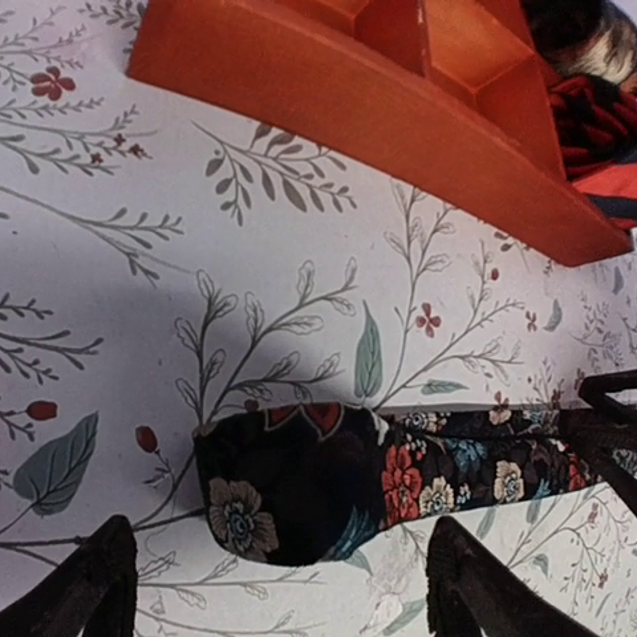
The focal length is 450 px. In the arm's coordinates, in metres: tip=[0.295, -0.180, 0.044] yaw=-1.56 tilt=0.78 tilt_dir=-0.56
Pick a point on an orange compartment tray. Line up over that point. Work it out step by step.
Orange compartment tray: pixel (422, 89)
Going straight down, the gripper lands at: (282, 541)
Gap right in the picture ~ 0.045 m
Gap up in the picture ~ 0.128 m
Picture right, in the arm's axes = (cos(yaw), sin(yaw)) = (cos(-1.56), sin(-1.56)) = (0.011, -1.000)
Picture up, in the arm's axes = (-sin(yaw), cos(yaw)) = (1.000, 0.011)
Move = gap right * picture right + gap up * picture up = 0.045 * (0.011, -1.000) + 0.128 * (1.000, 0.011) = (0.128, -0.044) m
Goal = tip + move = (0.295, -0.180) + (0.128, -0.044) = (0.423, -0.224) m
Length of the move = sqrt(0.128**2 + (-0.044)**2) = 0.135 m
Lined up to begin with (within 0.02 m)? 0.135 >= 0.02, so no
